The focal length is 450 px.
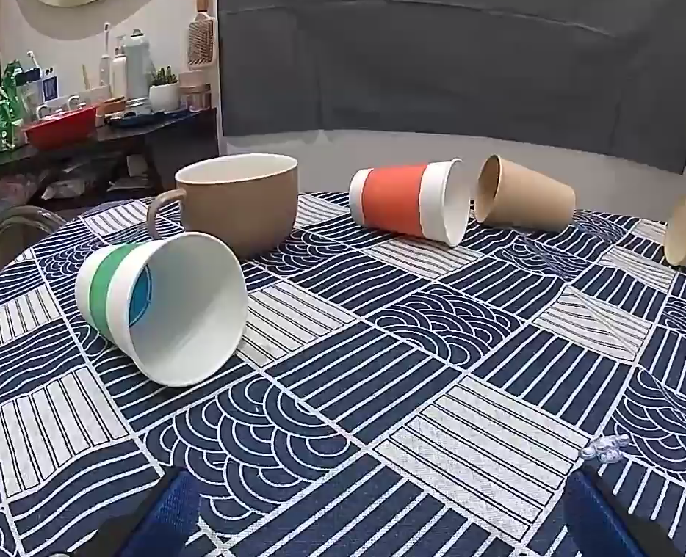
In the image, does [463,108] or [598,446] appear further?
[463,108]

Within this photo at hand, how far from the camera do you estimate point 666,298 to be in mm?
312

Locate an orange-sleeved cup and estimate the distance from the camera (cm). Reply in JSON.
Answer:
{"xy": [409, 200], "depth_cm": 36.1}

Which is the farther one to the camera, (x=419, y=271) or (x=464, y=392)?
(x=419, y=271)

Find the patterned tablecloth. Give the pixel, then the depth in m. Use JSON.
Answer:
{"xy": [380, 379], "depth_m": 0.223}

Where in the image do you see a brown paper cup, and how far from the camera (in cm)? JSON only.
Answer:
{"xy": [522, 194], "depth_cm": 39.4}

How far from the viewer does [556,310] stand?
0.944ft

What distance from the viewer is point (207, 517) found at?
0.486 feet

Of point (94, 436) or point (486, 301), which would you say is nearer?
point (94, 436)

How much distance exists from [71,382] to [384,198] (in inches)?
10.75

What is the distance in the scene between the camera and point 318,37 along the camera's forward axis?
2.972 ft

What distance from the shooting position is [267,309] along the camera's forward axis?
0.286m

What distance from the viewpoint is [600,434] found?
18.1 cm

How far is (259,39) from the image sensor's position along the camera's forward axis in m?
0.918

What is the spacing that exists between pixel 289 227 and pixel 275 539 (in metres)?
0.261

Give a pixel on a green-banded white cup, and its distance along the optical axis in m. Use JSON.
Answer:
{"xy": [162, 305], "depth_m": 0.270}

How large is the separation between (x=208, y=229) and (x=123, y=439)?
0.600 ft

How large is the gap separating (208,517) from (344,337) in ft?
0.436

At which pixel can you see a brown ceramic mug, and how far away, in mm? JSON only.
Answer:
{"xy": [240, 204], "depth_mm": 321}

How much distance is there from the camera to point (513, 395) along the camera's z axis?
0.209 m

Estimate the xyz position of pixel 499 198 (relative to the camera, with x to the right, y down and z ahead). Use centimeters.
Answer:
(14.1, -7.6, 39.5)

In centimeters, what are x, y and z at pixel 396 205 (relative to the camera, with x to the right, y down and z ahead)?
(4.3, -6.1, 37.0)
